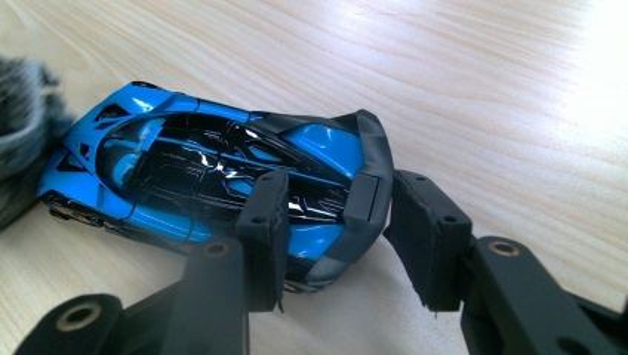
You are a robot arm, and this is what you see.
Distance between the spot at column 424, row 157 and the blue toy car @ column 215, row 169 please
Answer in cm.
9.7 cm
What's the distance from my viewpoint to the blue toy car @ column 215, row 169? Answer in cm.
10.4 cm
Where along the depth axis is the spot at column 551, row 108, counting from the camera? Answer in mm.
163 mm
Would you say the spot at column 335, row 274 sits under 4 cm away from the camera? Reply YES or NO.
NO
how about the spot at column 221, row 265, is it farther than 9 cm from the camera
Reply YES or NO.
NO
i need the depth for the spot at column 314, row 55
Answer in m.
0.192 m
